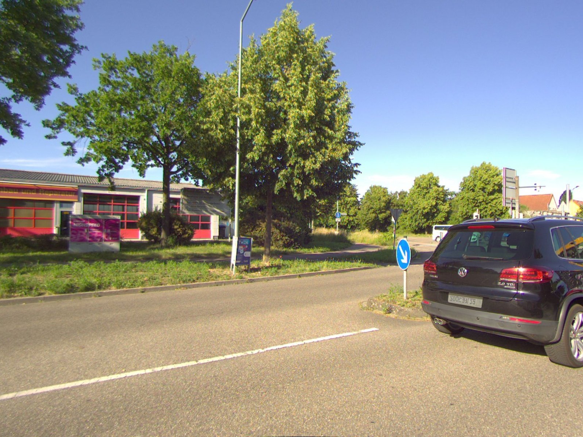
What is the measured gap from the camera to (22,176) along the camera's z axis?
25571 millimetres

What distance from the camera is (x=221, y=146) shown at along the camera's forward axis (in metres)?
12.8

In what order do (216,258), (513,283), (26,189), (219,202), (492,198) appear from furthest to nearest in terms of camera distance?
(492,198), (26,189), (219,202), (216,258), (513,283)

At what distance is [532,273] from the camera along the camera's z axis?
150 inches

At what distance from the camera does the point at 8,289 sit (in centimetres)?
824

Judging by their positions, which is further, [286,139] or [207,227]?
[207,227]

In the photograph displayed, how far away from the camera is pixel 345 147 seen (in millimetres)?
13338

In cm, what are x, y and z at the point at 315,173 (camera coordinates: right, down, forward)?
(83, -152, 1256)

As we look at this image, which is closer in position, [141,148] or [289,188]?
[289,188]

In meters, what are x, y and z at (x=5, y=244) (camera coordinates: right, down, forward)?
(-12.78, 1.10, 16.47)

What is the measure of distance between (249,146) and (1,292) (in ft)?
25.6

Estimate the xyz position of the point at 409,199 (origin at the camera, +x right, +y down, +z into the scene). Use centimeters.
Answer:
(2301, -361, 6893)

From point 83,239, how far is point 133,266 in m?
6.87

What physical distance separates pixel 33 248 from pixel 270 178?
38.5 feet

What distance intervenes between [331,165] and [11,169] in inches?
1122

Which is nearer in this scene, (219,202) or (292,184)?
(292,184)

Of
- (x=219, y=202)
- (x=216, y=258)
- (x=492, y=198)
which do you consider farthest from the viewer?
(x=492, y=198)

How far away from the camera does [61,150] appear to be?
54.9ft

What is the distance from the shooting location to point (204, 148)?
1233 centimetres

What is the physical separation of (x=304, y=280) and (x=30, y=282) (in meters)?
6.90

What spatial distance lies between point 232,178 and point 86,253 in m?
8.07

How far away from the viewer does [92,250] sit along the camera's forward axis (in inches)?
636

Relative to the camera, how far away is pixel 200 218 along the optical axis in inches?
1443
